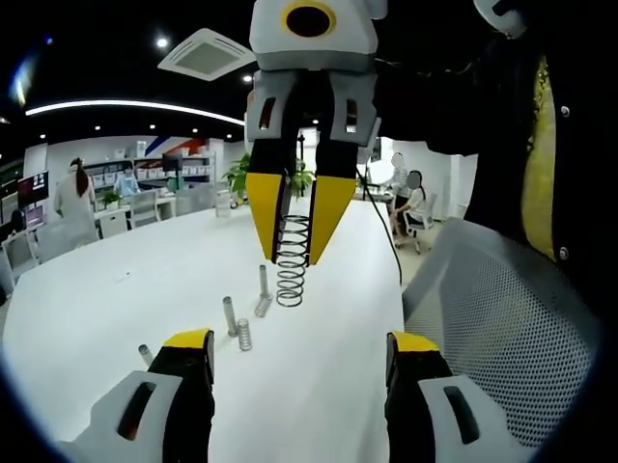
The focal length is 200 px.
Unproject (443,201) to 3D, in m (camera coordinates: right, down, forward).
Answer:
(3.445, -0.962, 4.135)

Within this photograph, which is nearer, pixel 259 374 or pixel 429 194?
pixel 259 374

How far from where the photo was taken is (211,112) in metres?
3.780

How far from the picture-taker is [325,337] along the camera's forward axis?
0.245 meters

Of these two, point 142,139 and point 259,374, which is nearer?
point 259,374

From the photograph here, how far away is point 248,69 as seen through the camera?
264.7cm

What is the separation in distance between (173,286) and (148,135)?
624.2 centimetres

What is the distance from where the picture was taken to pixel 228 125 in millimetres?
5506

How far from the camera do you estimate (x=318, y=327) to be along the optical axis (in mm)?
264

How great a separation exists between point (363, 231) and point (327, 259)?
333 millimetres

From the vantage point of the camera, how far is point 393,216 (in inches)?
121.13

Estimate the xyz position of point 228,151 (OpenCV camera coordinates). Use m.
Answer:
(-2.699, -3.134, 6.435)

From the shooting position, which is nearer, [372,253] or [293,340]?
[293,340]

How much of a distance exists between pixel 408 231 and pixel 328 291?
10.484 ft

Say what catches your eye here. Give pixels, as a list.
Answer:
- spring (291, 282)

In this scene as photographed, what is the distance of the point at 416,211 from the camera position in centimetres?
270.0

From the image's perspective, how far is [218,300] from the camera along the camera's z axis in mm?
316

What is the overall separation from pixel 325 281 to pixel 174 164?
14.227 ft
